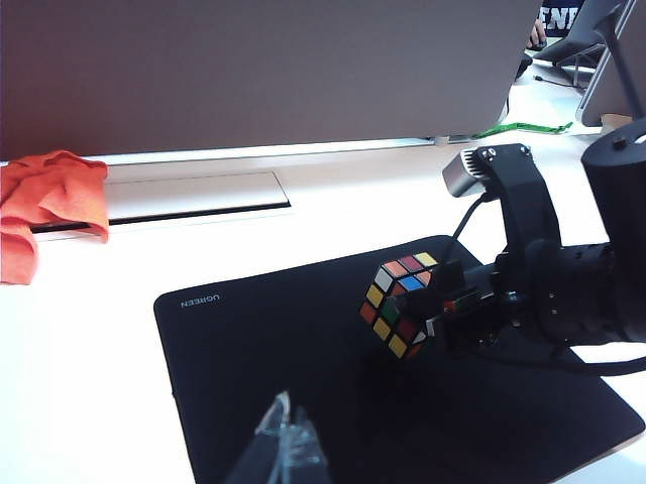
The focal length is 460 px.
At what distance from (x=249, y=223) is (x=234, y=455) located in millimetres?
287

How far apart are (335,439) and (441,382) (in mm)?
110

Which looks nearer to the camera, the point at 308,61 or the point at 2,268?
the point at 2,268

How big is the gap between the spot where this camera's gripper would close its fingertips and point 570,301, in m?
0.219

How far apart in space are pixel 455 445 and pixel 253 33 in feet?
1.649

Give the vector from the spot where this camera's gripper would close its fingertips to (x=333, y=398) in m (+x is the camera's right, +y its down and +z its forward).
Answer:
(0.011, 0.089, 0.280)

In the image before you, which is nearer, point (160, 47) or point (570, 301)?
point (570, 301)

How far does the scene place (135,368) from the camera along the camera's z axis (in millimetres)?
380

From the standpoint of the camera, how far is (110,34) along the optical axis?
514mm

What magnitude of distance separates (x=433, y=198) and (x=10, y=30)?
539 millimetres

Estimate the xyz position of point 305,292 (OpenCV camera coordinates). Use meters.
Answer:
(-0.027, 0.051, 0.468)

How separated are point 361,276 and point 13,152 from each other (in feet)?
1.475

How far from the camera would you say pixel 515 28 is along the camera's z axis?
69.3 cm

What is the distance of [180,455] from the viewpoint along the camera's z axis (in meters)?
0.328

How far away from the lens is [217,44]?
56.0 cm

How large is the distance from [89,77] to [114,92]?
3.0 centimetres

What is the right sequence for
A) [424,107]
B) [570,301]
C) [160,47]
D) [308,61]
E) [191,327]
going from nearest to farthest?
[570,301], [191,327], [160,47], [308,61], [424,107]

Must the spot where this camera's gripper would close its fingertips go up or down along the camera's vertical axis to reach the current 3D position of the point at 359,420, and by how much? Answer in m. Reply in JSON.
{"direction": "down", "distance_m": 0.102}

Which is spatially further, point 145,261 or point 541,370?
point 145,261

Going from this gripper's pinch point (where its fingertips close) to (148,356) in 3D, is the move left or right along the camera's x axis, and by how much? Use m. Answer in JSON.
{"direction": "left", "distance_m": 0.146}

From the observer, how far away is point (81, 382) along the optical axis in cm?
36.4

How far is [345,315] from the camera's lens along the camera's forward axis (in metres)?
0.450

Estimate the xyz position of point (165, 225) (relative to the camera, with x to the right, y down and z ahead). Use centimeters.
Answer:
(-19.3, -2.1, 53.2)

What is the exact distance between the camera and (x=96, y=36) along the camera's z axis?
20.09 inches

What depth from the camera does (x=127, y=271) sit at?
1.526 ft

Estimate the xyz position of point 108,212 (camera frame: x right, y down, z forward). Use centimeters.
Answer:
(-26.1, -3.6, 53.8)

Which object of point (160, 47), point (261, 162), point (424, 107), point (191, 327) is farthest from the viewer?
point (424, 107)
